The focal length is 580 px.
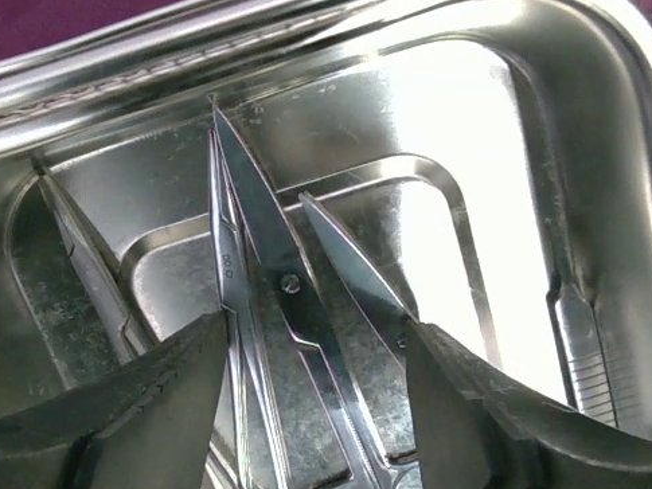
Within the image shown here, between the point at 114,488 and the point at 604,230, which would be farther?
the point at 604,230

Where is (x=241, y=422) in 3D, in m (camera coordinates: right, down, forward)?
(-0.024, 0.051, 0.165)

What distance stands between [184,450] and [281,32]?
78 millimetres

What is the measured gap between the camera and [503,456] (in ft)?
0.232

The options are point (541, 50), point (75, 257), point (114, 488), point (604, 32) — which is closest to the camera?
point (114, 488)

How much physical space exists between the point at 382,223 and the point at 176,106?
6.0 cm

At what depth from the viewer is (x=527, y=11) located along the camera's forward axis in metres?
0.111

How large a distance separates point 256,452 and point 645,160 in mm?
125

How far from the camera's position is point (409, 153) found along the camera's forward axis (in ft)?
0.493

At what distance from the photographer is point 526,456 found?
2.56 inches

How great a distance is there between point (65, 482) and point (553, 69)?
12.6 centimetres

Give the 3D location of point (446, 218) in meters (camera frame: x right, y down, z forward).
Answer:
(0.032, -0.007, 0.155)

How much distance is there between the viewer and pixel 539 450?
6.6 centimetres

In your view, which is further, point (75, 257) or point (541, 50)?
point (75, 257)

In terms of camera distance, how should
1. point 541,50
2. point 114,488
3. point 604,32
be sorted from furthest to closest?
point 541,50, point 604,32, point 114,488

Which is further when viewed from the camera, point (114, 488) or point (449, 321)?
point (449, 321)

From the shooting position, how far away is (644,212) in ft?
0.389

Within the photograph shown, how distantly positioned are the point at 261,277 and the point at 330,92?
0.051 metres

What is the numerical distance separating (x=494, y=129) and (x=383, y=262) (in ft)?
0.147

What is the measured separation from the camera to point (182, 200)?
151 mm

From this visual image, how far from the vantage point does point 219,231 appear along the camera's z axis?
0.500 ft

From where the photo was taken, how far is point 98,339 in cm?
15.9

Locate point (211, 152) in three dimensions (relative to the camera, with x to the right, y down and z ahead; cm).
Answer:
(-2.9, -2.3, 14.8)
